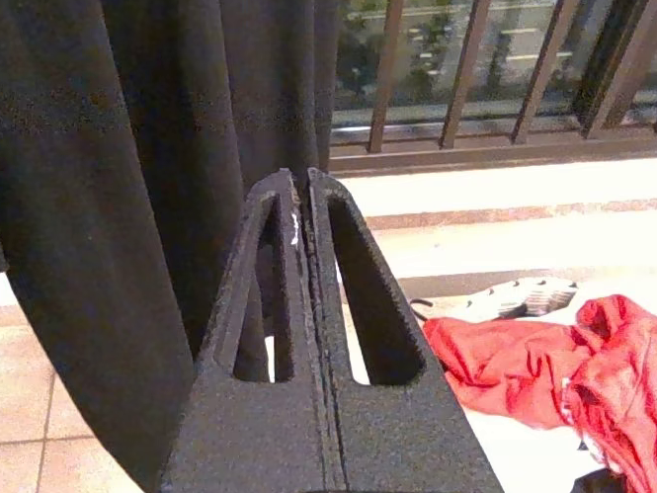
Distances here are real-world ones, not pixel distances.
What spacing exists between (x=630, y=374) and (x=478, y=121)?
56.8 cm

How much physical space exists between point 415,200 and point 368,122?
0.16m

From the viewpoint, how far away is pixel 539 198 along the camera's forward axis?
1.17m

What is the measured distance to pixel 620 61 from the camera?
42.79 inches

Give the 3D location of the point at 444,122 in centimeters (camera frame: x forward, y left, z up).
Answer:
(119.6, -20.5, 22.8)

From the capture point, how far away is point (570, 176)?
1.21 m

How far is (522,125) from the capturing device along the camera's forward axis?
3.818 ft

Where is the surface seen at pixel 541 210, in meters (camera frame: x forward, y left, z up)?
(1.194, -0.372, 0.065)

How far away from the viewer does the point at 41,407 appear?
115.1 centimetres

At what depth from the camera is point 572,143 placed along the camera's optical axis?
1.20 meters

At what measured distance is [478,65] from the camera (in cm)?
111.0

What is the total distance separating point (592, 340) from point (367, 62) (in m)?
0.54

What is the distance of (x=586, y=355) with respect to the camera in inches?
33.53

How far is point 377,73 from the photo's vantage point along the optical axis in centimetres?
104.5

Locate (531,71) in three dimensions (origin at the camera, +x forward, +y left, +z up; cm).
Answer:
(114.0, -34.2, 30.1)

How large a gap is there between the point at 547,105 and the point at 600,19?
0.556 ft
